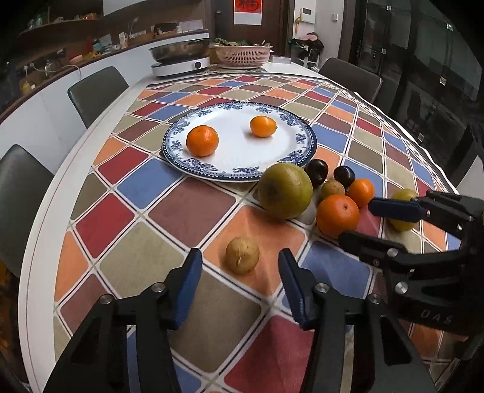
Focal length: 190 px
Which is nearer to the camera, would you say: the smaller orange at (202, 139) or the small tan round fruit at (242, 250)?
the small tan round fruit
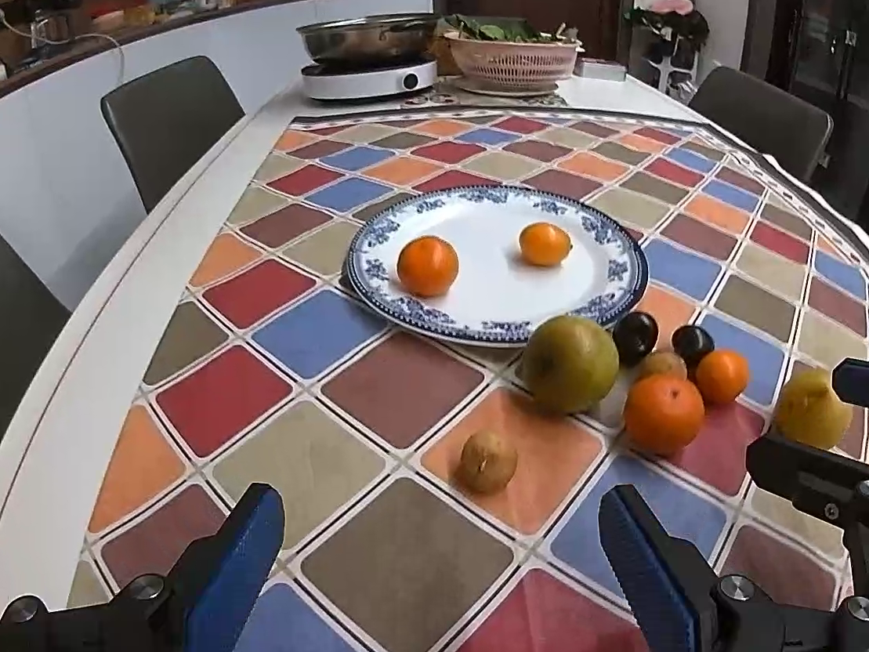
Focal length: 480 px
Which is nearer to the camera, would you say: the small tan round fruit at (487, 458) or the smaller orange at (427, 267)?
the small tan round fruit
